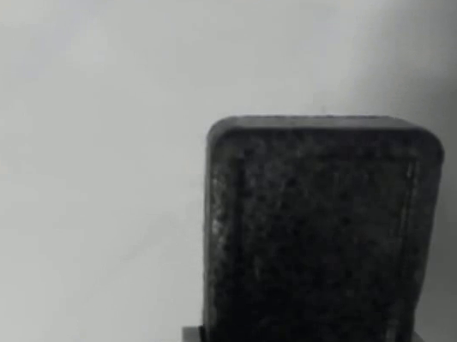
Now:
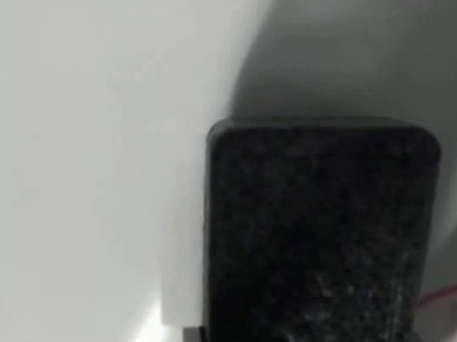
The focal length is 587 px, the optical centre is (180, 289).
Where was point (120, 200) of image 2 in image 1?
[19, 291]
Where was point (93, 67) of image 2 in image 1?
[18, 205]
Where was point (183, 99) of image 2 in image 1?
[68, 236]
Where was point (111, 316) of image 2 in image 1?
out of view
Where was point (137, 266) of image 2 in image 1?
[22, 337]
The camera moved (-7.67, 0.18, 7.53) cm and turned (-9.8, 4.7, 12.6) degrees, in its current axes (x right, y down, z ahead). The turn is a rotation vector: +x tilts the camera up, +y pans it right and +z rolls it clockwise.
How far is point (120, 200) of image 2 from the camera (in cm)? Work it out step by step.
Same point in image 1: (19, 291)
Lens distortion: small
Corrected for the turn = (19, 291) rotated by (9.8, -4.7, -12.6) degrees = (-42, 231)
Disparity in x = -42 - 120 = -162 px
Pixels from centre = -42 - 180 = -222 px
Depth = (focal length * move right - pixels from centre * move ahead) / disparity = (587 * (-7.67) - (-222) * 7.53) / (-162) = (-4502.29 - (-1671.66)) / (-162) = -2830.63 / (-162) = 17.5 cm
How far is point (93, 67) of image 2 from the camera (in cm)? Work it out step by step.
Same point in image 1: (18, 205)
Lens distortion: small
Corrected for the turn = (18, 205) rotated by (9.8, -4.7, -12.6) degrees = (-69, 142)
Disparity in x = -69 - 93 = -162 px
Pixels from centre = -69 - 180 = -249 px
Depth = (focal length * move right - pixels from centre * move ahead) / disparity = (587 * (-7.67) - (-249) * 7.53) / (-162) = (-4502.29 - (-1874.97)) / (-162) = -2627.32 / (-162) = 16.2 cm
